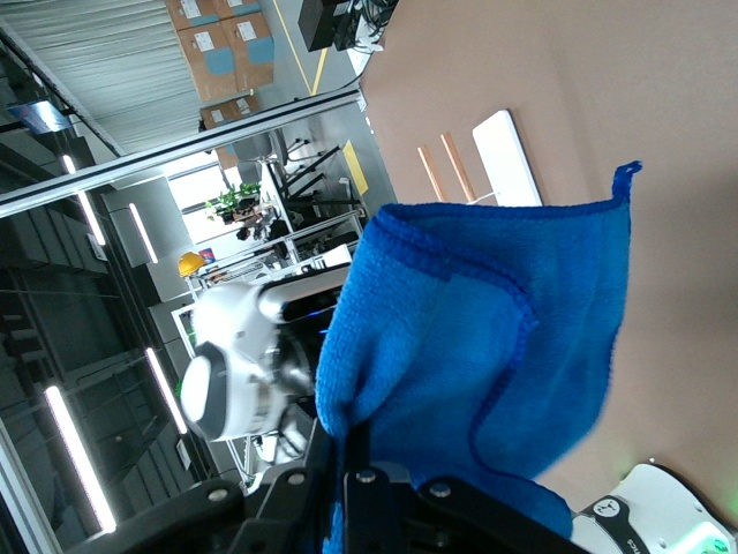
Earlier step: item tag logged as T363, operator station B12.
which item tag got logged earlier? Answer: The item tag logged was T363.
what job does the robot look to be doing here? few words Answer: handling or folding a cloth
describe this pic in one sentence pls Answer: A sideways view of a workshop shows a dark gripper holding a blue cloth over a brown surface, with a white robot arm, cardboard boxes and strip lights in the background.
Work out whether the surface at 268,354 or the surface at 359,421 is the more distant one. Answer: the surface at 268,354
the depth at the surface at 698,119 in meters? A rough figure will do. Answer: about 0.44 metres
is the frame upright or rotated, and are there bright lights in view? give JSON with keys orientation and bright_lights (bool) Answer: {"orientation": "rotated", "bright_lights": true}
